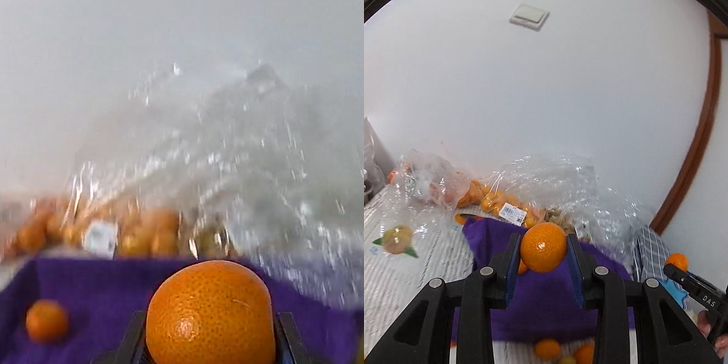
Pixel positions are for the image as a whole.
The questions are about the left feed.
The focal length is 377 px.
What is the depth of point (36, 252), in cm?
48.0
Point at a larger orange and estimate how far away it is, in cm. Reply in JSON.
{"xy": [210, 330], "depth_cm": 9.5}
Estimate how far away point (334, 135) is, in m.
0.304
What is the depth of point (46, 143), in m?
0.529
